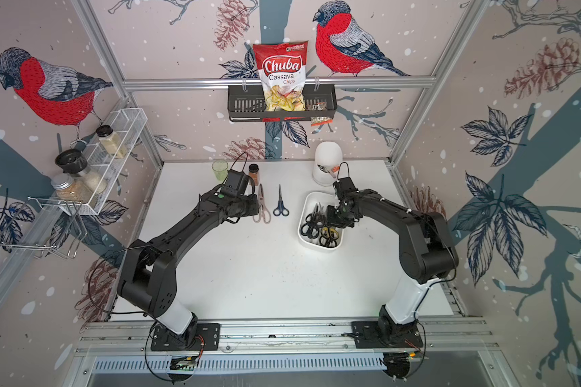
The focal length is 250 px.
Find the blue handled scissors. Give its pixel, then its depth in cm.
(281, 210), 103.7 cm
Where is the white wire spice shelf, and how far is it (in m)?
(115, 136), 0.759 m
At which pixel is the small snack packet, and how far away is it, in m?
(314, 120), 0.910 m
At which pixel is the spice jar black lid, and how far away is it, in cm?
(108, 138), 74.2 cm
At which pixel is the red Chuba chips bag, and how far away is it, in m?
(282, 68), 0.824 m
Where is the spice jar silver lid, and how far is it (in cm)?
(82, 194), 63.5 cm
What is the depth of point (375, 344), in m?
0.728
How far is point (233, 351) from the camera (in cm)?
72.7
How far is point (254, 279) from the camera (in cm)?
86.8
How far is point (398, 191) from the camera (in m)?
1.125
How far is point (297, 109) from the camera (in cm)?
89.7
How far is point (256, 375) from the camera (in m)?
0.692
